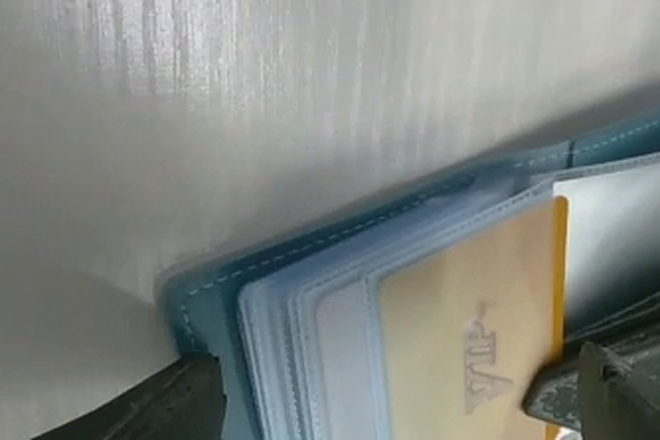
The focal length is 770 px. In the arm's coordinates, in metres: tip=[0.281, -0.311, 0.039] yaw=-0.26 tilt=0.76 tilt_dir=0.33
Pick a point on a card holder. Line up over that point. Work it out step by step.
Card holder: pixel (196, 298)
Where the gripper would land: (352, 338)
Error right in the image ≈ -0.029 m
Error up in the image ≈ 0.014 m
Image right, in the arm's axes = (cos(yaw), sin(yaw)) = (cos(-0.26), sin(-0.26)) = (0.966, -0.257)
Image up, in the arm's axes = (-sin(yaw), cos(yaw)) = (0.257, 0.966)
Move = error right × image right + error up × image up = -0.029 × (0.966, -0.257) + 0.014 × (0.257, 0.966) = (-0.024, 0.021) m
Goal = tip + move = (0.281, -0.311) + (-0.024, 0.021) = (0.257, -0.290) m
Distance to move = √((-0.024)² + 0.021²) = 0.032 m
Lined up to begin with (within 0.02 m)? 0.032 ≥ 0.02, so no
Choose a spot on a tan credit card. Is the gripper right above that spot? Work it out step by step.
Tan credit card: pixel (473, 312)
Where the gripper would land: (352, 338)
Error right in the image ≈ 0.031 m
Error up in the image ≈ -0.004 m
Image right, in the arm's axes = (cos(yaw), sin(yaw)) = (cos(-0.26), sin(-0.26)) = (0.966, -0.257)
Image up, in the arm's axes = (-sin(yaw), cos(yaw)) = (0.257, 0.966)
Move = error right × image right + error up × image up = 0.031 × (0.966, -0.257) + (-0.004) × (0.257, 0.966) = (0.029, -0.012) m
Goal = tip + move = (0.281, -0.311) + (0.029, -0.012) = (0.310, -0.323) m
Distance to move = √(0.029² + (-0.012)²) = 0.031 m
Lined up (within 0.02 m)? 0.031 ≥ 0.02, so no
